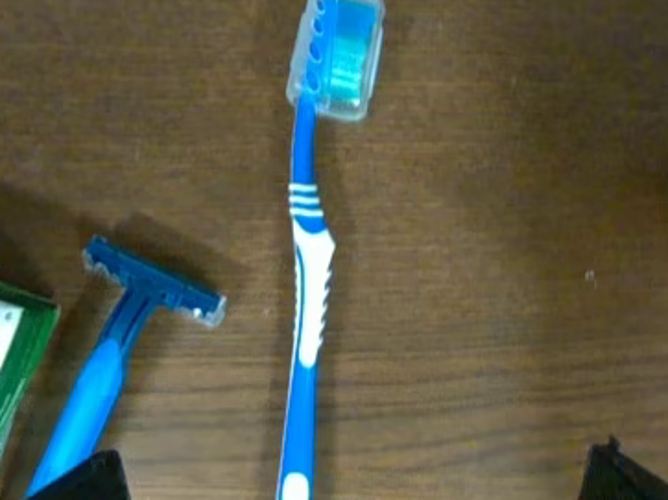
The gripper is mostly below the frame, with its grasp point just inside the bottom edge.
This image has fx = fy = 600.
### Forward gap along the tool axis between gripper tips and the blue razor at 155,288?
Around 77 mm to go.

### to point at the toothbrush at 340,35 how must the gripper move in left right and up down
About 5 mm to the left and 57 mm up.

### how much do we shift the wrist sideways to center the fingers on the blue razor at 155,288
Looks like 56 mm to the left.

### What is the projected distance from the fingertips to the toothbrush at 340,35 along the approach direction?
106 mm ahead.

